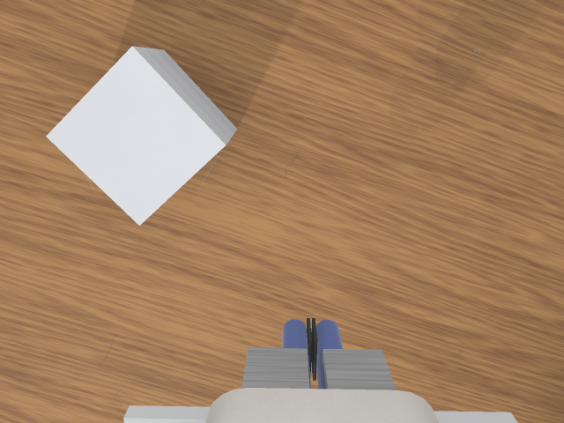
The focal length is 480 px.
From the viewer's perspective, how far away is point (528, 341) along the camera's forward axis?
0.794 ft

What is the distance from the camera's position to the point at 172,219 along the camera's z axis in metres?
0.223

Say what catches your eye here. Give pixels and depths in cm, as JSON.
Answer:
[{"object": "cube", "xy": [143, 131], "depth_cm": 16.7}]

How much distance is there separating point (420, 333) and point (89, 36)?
20.6cm

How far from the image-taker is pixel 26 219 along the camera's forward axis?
224mm

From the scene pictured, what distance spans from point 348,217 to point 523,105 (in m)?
0.090

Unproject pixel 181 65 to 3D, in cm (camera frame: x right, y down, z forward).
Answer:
(-4.3, -6.2, 20.3)

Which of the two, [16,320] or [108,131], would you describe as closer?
[108,131]

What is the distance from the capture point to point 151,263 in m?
0.230

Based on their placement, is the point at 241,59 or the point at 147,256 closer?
the point at 241,59

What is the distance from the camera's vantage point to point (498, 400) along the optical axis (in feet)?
0.828

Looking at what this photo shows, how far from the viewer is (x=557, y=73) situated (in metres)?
0.204

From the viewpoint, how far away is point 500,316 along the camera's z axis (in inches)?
9.37

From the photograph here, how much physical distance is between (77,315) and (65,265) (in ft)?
0.089

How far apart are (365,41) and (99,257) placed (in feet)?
0.513

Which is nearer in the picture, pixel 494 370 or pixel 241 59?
pixel 241 59

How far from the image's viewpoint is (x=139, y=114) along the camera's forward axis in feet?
0.542

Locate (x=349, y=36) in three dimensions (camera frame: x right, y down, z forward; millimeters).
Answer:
(28, -73, 200)
